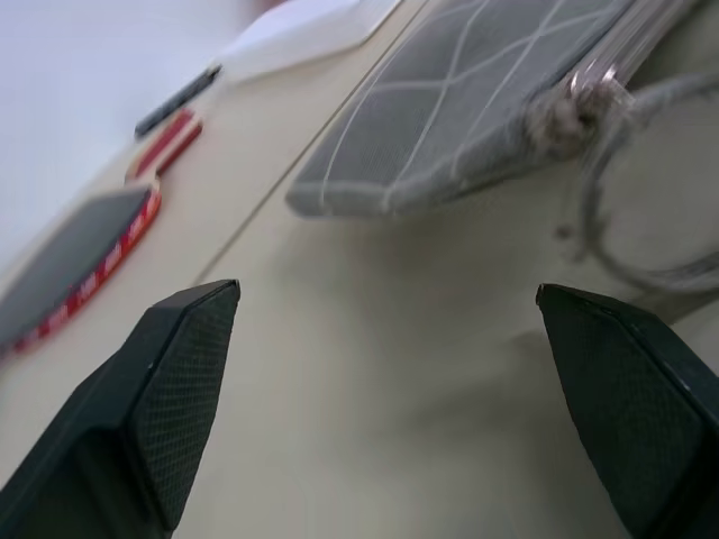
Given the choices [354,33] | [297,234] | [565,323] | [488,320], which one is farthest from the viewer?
[354,33]

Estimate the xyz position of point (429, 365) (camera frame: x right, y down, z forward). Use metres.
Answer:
(0.019, 0.023, 0.108)

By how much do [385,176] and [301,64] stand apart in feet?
0.921

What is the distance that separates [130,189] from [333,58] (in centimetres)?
18.6

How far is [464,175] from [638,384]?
5.0 cm

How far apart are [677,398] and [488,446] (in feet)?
0.129

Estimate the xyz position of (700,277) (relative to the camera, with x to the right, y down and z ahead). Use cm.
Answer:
(6.9, 0.1, 8.6)

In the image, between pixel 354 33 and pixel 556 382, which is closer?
pixel 556 382

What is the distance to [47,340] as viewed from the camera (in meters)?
0.278

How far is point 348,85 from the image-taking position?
27.3 centimetres

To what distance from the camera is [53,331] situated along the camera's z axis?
275 millimetres

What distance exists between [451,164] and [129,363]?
0.234 ft

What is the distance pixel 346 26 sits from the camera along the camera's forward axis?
30.2cm

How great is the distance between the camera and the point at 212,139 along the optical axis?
364 mm

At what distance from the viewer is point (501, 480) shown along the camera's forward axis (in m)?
0.083

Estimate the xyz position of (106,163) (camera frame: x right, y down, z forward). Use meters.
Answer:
(-0.294, -0.130, 0.525)

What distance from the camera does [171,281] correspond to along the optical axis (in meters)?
0.234

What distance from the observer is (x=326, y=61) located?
32.6cm

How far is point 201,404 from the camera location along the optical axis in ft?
0.247

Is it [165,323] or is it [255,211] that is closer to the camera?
[165,323]

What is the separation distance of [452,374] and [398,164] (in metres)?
0.056

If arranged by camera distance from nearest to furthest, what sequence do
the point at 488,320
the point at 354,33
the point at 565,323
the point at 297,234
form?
the point at 565,323 < the point at 488,320 < the point at 297,234 < the point at 354,33

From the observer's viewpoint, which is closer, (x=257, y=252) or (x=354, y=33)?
(x=257, y=252)
